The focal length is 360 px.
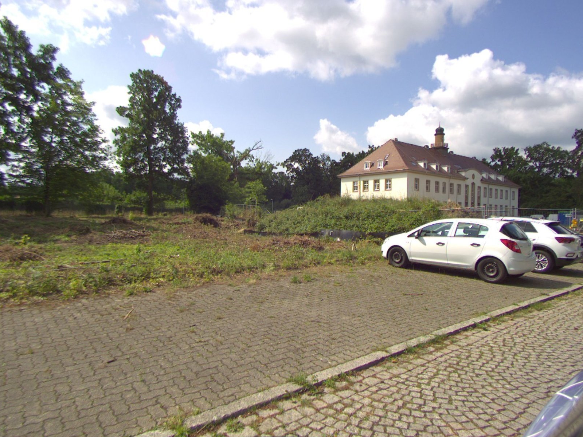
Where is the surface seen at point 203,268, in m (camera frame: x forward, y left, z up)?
(8.18, 2.00, -1.10)

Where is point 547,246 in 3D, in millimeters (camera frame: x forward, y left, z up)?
(10667, -7323, -770)

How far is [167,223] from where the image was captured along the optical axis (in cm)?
3079

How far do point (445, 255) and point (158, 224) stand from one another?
86.0 ft

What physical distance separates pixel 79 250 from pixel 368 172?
6173 cm

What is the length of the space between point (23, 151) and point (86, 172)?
6.13 m

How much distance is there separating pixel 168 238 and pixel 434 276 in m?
15.2

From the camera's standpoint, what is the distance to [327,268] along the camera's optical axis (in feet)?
31.9

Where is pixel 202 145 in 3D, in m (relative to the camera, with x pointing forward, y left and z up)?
(76.82, 19.20, 15.08)

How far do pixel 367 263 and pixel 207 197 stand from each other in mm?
48912

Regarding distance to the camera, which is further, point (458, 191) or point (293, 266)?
point (458, 191)

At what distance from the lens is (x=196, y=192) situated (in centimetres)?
5592

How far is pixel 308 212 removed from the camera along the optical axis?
2929 centimetres

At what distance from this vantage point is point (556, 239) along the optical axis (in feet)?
34.3

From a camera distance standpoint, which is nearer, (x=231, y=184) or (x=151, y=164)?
(x=151, y=164)

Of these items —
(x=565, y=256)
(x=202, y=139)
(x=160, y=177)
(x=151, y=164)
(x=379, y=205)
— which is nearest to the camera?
(x=565, y=256)

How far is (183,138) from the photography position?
178 feet

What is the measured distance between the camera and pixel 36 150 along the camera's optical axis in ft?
115

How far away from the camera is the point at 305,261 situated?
9.98m

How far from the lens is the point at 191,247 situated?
15237 millimetres

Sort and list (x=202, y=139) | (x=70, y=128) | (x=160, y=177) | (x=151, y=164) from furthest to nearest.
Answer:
(x=202, y=139) > (x=160, y=177) > (x=151, y=164) > (x=70, y=128)

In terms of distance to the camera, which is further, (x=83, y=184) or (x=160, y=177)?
(x=160, y=177)

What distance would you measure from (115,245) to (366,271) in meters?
13.1
